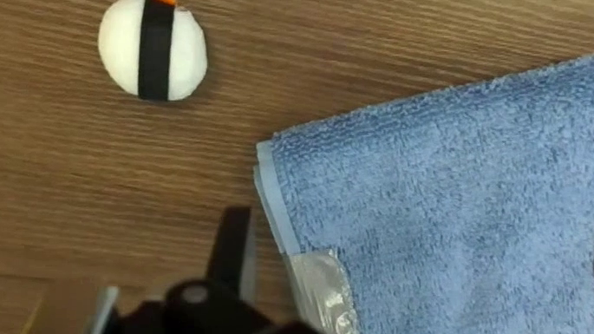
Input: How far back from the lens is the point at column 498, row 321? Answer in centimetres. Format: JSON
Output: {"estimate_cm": 32.3}
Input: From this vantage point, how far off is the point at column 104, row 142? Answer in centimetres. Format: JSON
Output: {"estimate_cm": 32.1}
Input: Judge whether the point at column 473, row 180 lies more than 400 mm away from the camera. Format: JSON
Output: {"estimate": false}
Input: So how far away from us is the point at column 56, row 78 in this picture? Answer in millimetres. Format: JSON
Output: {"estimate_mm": 315}
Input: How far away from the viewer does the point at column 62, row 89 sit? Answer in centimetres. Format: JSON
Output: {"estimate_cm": 31.6}
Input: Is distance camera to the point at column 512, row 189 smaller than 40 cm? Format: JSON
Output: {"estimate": true}
